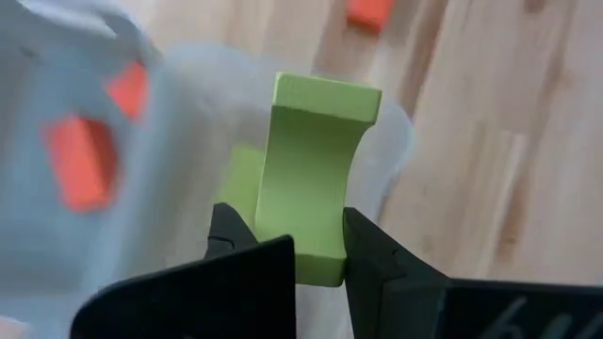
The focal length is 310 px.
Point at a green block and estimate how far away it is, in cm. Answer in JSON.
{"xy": [325, 109], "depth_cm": 8.7}
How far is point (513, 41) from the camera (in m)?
0.225
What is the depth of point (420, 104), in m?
0.229
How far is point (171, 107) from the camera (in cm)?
23.7
